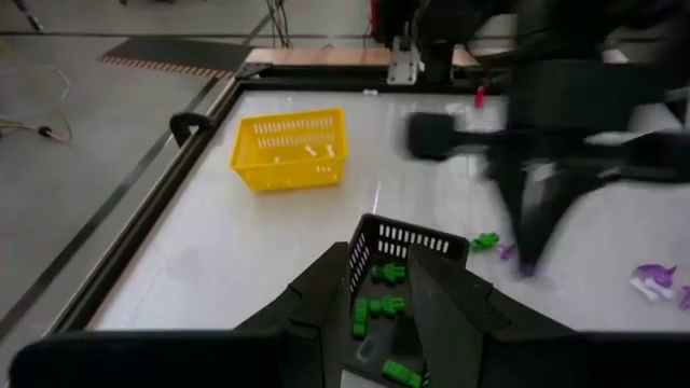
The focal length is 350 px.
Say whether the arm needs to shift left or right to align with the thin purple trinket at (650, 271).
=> right
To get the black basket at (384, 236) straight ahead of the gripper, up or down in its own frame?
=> down
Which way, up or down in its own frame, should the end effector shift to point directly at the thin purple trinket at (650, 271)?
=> down
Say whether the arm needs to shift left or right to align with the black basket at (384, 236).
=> right
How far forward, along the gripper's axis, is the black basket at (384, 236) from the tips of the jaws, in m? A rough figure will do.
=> 0.25 m
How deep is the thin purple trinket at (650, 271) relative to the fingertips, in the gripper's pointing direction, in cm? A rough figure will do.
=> 21 cm
